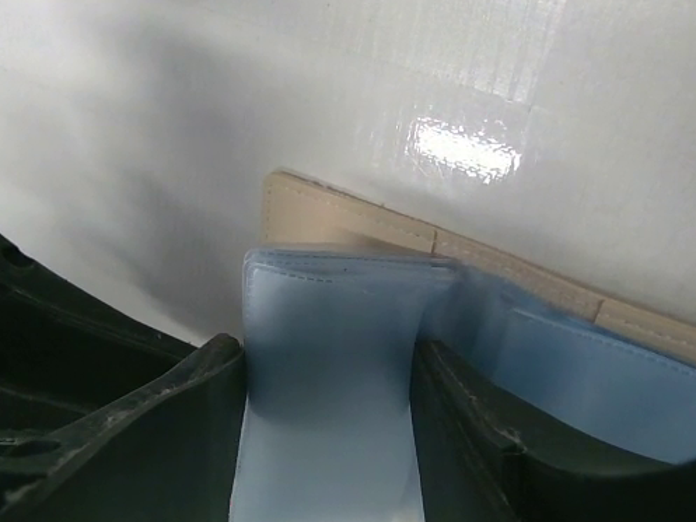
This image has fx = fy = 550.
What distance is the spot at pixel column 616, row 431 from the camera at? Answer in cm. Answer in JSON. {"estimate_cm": 12.7}
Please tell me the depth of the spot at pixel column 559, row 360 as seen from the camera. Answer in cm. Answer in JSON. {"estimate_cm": 13.1}
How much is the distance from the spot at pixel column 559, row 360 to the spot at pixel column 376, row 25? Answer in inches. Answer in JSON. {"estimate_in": 3.6}
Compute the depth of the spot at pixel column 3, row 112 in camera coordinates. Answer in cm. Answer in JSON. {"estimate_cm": 25.4}
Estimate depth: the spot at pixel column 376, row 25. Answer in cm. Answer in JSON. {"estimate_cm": 13.5}
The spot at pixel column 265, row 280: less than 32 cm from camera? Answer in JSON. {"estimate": true}
